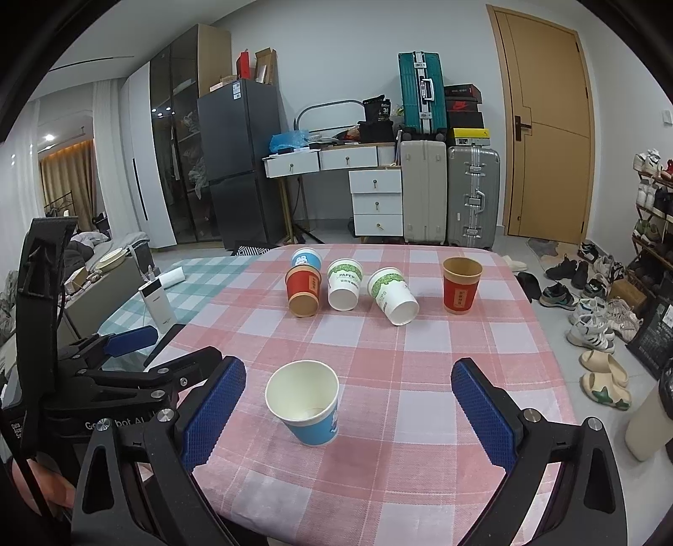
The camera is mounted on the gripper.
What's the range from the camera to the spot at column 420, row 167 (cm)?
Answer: 155.7 centimeters
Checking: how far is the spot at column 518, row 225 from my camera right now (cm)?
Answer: 210.0 centimeters
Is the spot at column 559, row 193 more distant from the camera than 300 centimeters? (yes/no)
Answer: no
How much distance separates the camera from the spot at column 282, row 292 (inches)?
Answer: 21.8 inches
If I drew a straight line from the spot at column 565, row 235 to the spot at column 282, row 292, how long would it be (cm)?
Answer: 294.4 centimeters
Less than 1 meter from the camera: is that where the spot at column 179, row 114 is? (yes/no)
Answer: no
